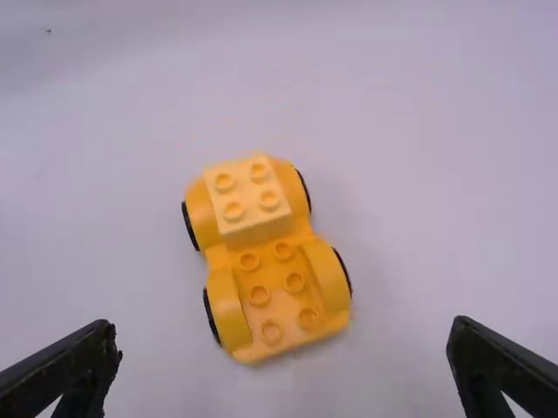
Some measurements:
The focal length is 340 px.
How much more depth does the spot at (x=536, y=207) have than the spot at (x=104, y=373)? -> ~97 millimeters
